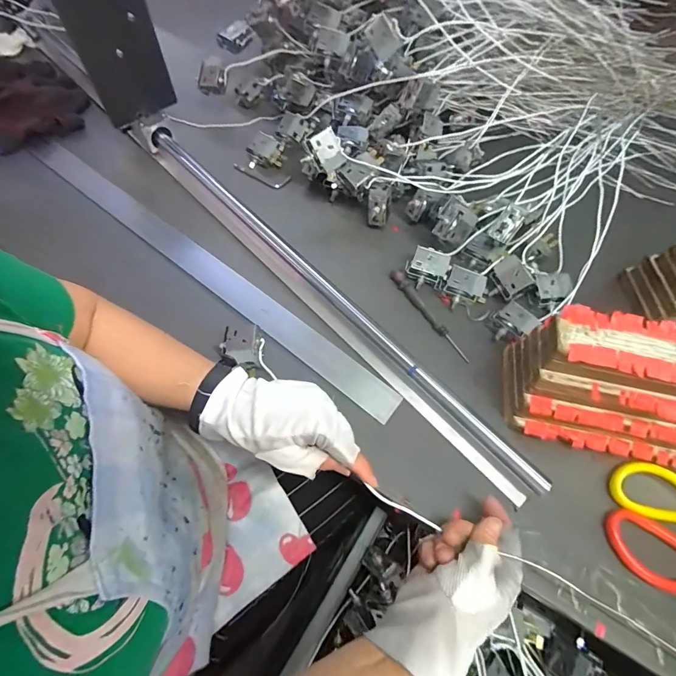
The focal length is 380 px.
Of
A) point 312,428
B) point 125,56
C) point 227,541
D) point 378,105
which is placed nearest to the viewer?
point 312,428

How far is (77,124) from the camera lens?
1.929ft

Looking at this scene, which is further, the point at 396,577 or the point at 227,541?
the point at 227,541

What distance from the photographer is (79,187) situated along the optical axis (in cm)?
53.2

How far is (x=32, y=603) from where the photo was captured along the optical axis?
16.6cm

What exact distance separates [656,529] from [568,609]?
113 mm

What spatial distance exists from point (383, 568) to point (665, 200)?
24.56 inches

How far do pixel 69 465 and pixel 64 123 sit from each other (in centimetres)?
60.4

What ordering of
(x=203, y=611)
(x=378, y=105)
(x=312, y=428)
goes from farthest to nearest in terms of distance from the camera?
(x=378, y=105) > (x=203, y=611) > (x=312, y=428)

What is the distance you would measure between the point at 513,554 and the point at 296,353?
27.4cm

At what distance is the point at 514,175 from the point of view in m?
0.494

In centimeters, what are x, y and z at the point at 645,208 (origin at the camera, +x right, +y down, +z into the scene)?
(45.2, -19.0, 55.8)

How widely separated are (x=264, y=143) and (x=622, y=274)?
20.73 inches

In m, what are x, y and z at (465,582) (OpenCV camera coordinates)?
(0.089, 0.172, 0.267)

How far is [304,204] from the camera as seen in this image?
56.4cm

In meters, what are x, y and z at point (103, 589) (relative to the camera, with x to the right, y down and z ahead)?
(-0.121, 0.131, 0.197)

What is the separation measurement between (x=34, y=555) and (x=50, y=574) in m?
0.013

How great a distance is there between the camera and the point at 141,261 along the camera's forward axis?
0.485m

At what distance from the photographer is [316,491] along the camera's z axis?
466mm

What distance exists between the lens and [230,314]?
445 millimetres

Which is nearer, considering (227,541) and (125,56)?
(227,541)

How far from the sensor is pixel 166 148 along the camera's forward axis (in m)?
0.543

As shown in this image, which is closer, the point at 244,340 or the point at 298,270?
the point at 244,340
